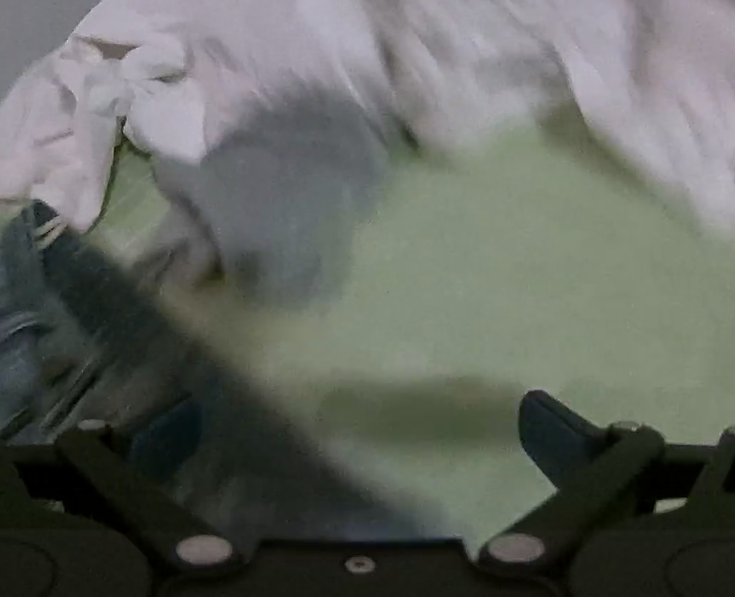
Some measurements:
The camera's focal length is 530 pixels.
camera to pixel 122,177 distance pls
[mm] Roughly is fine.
Measured from the camera, pixel 122,177 is 297 mm away.
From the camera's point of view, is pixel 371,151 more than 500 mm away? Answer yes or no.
no
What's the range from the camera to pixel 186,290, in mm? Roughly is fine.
From where the picture was taken, pixel 186,290 is about 231 mm away.
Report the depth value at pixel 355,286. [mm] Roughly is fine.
The camera sees pixel 355,286 at a depth of 215 mm.
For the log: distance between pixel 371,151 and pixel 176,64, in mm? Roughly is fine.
The actual distance between pixel 371,151 and pixel 176,64 is close to 162 mm.
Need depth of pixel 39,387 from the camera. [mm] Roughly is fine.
From the look of it, pixel 39,387 is 204 mm from the camera.
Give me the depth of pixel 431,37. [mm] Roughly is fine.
Pixel 431,37 is at a depth of 213 mm.
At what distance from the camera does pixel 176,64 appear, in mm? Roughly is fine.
In this image, the depth of pixel 176,64 is roughly 303 mm.
